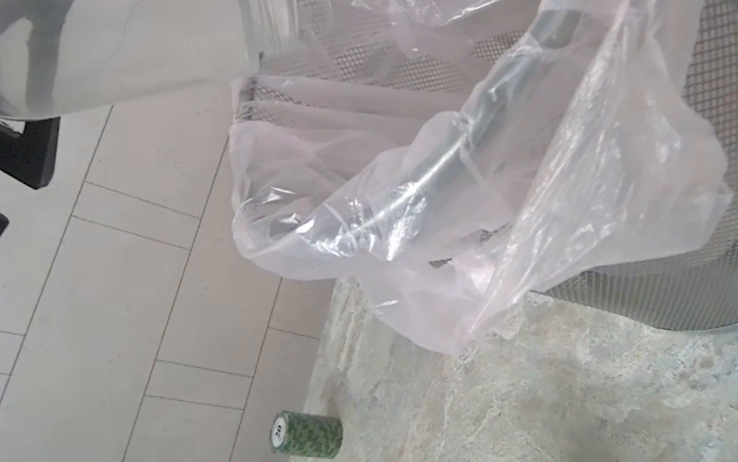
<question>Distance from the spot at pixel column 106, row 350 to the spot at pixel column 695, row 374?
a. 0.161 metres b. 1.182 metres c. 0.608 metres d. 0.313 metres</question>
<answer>c</answer>
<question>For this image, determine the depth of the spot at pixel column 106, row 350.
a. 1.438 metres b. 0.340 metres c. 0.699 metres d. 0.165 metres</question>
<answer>c</answer>
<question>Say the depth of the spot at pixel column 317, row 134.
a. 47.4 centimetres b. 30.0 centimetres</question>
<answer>b</answer>
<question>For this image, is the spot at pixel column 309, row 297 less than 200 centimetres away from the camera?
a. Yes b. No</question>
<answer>a</answer>
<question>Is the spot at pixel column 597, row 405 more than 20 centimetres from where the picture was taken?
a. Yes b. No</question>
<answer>a</answer>
